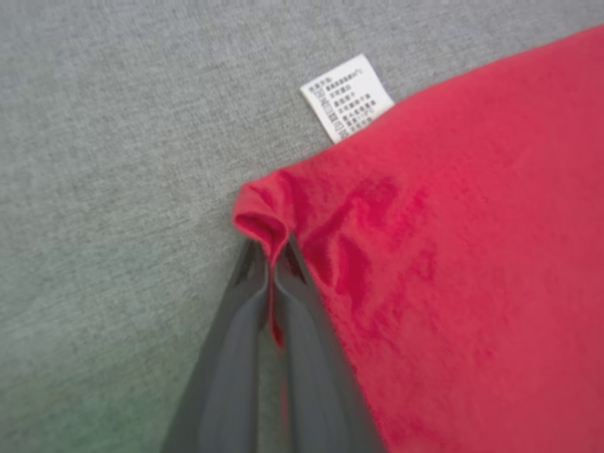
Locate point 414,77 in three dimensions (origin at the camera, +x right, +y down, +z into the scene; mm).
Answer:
(39, -53, 109)

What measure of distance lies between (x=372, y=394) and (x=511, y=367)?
0.05 m

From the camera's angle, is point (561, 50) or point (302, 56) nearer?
point (302, 56)

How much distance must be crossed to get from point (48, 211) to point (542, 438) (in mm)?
168

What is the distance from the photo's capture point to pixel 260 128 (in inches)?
3.79

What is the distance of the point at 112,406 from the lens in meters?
0.08

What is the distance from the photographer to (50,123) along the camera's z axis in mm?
84

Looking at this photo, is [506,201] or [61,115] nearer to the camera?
[61,115]

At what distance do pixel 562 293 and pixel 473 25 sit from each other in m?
0.10

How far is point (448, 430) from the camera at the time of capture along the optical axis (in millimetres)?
95

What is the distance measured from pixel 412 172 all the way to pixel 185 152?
7.3 centimetres

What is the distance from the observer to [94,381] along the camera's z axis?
0.08 metres

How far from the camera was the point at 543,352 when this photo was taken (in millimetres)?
104

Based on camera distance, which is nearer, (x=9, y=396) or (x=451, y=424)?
(x=9, y=396)

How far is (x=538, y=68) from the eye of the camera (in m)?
0.12

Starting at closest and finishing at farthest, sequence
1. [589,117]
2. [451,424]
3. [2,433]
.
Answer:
[2,433] → [451,424] → [589,117]

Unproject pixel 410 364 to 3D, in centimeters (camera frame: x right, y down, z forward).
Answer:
(3.2, 4.2, 9.6)

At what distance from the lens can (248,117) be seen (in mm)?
96

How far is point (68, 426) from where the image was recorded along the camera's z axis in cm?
7.6

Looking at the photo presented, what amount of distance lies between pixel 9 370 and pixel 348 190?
0.11 m

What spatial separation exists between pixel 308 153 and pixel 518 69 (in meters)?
0.09

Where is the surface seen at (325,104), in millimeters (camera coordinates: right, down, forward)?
(8, -40, 101)

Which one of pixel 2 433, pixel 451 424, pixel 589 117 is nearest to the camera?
pixel 2 433
